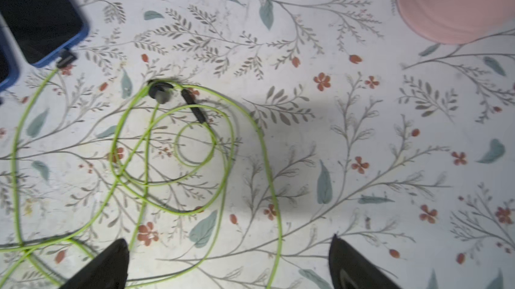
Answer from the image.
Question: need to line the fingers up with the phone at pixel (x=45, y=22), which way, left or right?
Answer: Going by the photo, left.

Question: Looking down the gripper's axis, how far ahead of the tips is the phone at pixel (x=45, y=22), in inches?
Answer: Still 7.2 in.

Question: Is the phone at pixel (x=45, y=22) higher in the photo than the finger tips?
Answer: Yes.

